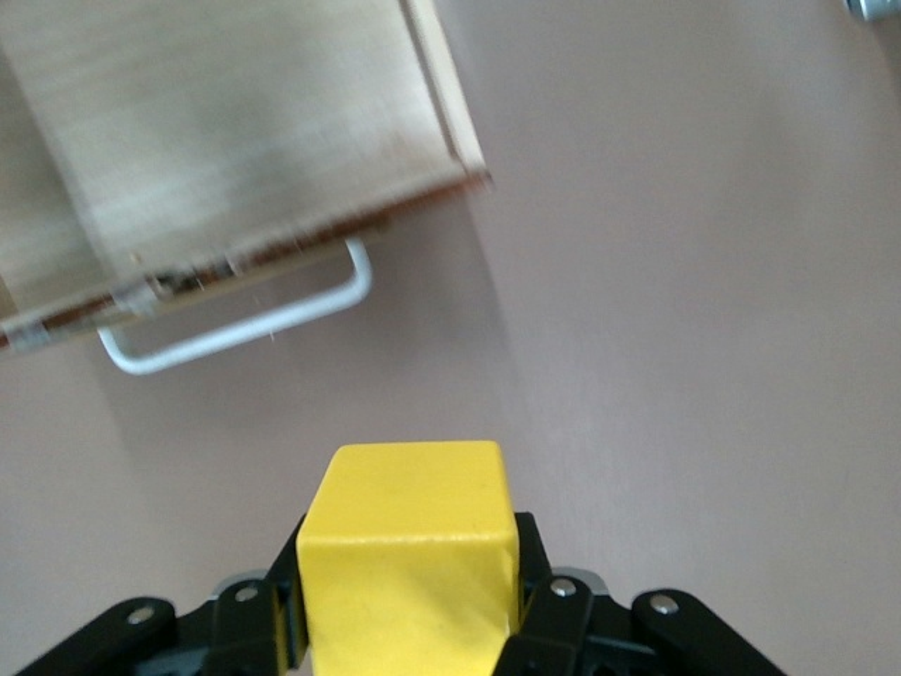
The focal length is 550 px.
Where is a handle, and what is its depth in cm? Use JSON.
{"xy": [342, 296], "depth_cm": 31.6}
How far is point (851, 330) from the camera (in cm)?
44.0
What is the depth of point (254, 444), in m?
0.470
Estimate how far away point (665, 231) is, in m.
0.439
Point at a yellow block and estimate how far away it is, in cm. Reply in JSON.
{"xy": [408, 542], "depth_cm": 11.6}
